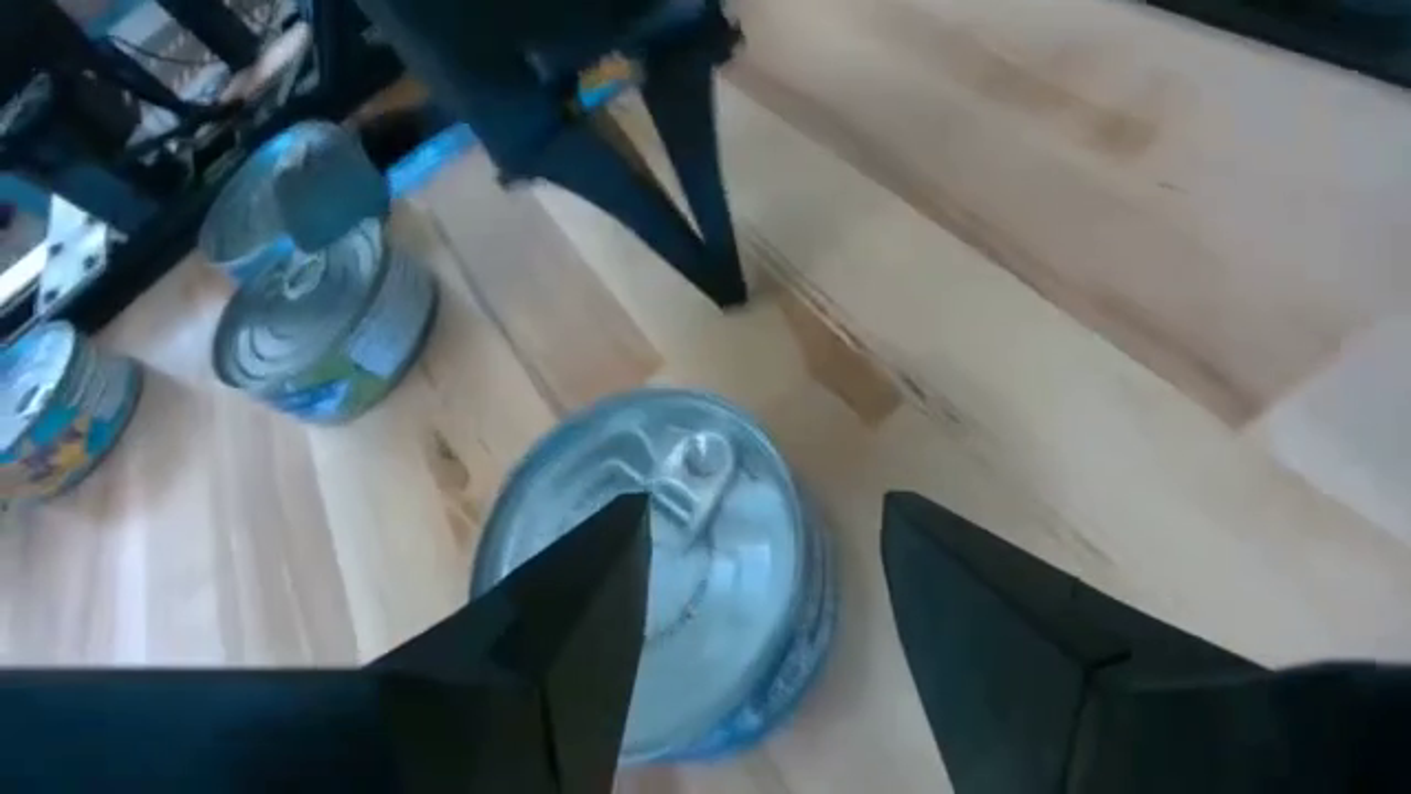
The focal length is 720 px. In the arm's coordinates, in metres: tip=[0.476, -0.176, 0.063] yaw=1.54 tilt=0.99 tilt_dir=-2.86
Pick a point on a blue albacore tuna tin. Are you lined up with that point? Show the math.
Blue albacore tuna tin: pixel (741, 594)
Spot straight below the gripper: (884, 637)
Offset right in the picture ≈ -0.022 m
Offset up in the picture ≈ 0.003 m
Picture right, in the arm's axes = (cos(yaw), sin(yaw)) = (cos(1.54), sin(1.54)) = (0.031, 1.000)
Picture up, in the arm's axes = (-sin(yaw), cos(yaw)) = (-1.000, 0.031)
Move = offset right · picture right + offset up · picture up = -0.022 · (0.031, 1.000) + 0.003 · (-1.000, 0.031) = (-0.004, -0.022) m
Target = tip + move = (0.476, -0.176) + (-0.004, -0.022) = (0.472, -0.198) m
Length of the move = √((-0.004)² + (-0.022)²) = 0.022 m
Lined up (within 0.02 m)? 0.022 ≥ 0.02, so no
